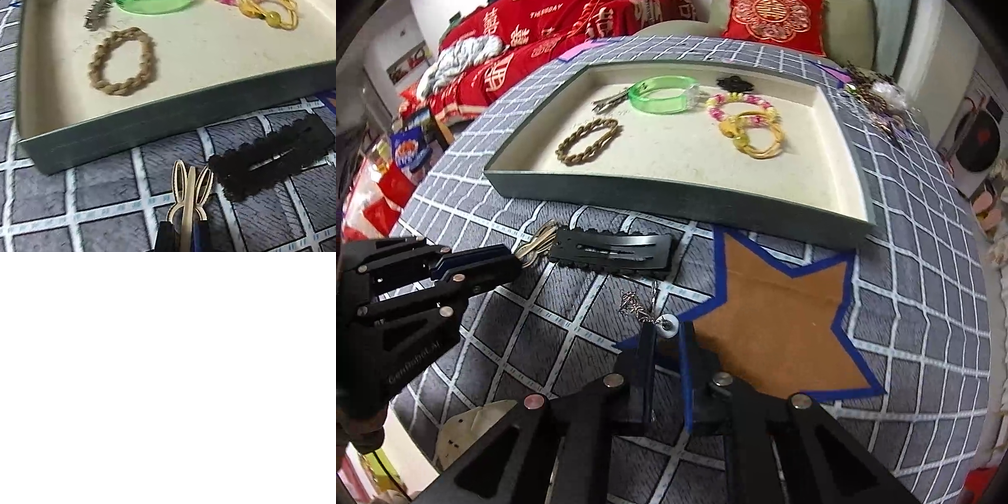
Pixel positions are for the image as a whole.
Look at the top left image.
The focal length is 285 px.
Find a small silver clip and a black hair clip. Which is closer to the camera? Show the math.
Small silver clip: at (98, 9), depth ≈ 21.6 cm
Black hair clip: at (272, 156), depth ≈ 15.3 cm
Compare the depths: 15.3 < 21.6
Closer to the camera: black hair clip
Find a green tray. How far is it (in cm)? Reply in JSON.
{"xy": [135, 135], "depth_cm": 14.8}
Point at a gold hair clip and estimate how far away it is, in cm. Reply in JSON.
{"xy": [188, 193], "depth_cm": 14.1}
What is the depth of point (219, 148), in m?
0.16
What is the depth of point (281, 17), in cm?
23.3
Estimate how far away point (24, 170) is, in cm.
14.9
